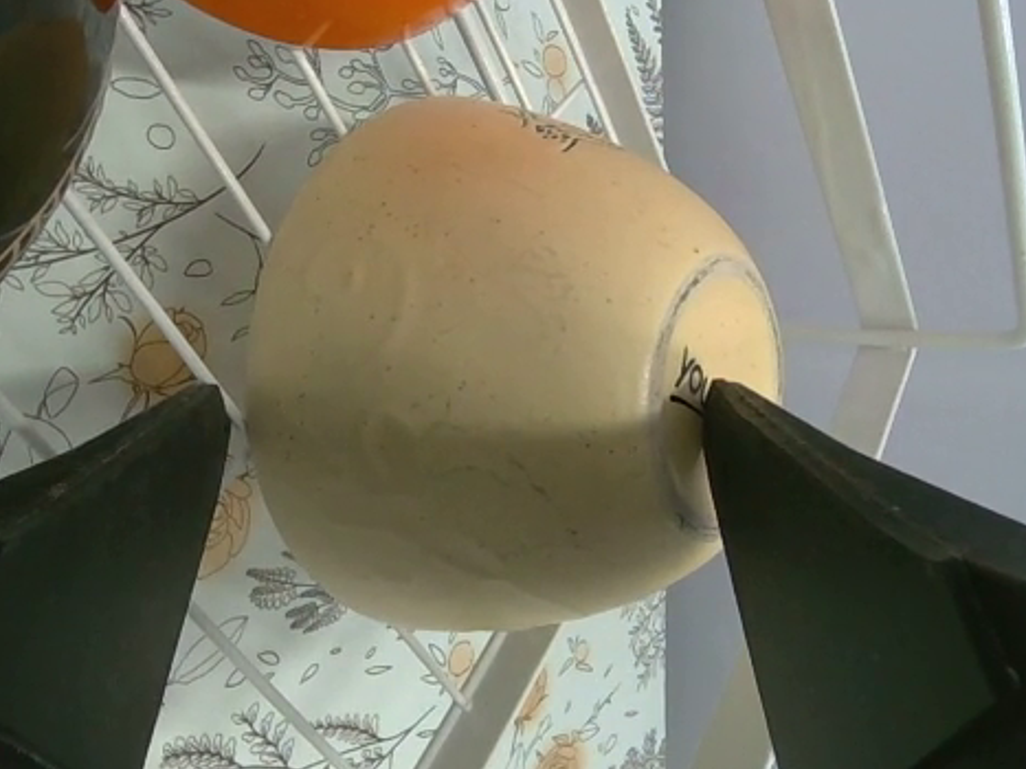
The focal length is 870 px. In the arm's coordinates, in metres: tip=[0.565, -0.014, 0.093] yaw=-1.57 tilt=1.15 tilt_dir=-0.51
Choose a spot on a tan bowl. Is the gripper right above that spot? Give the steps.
Tan bowl: pixel (502, 308)
Spot straight below the gripper: (463, 401)
Offset right in the image: about -0.016 m (as if seen from straight overhead; perspective puts the point's pixel right of the landing spot)
Offset up in the image: about 0.015 m
Image right, in the arm's axes = (cos(yaw), sin(yaw)) = (cos(-1.57), sin(-1.57)) = (0.001, -1.000)
Image up, in the arm's axes = (-sin(yaw), cos(yaw)) = (1.000, 0.001)
Move = offset right * image right + offset up * image up = -0.016 * (0.001, -1.000) + 0.015 * (1.000, 0.001) = (0.015, 0.016) m
Target = tip + move = (0.565, -0.014) + (0.015, 0.016) = (0.580, 0.002) m
Length of the move = sqrt(0.015^2 + 0.016^2) = 0.022 m
Lined up (within 0.02 m)? 0.022 >= 0.02, so no
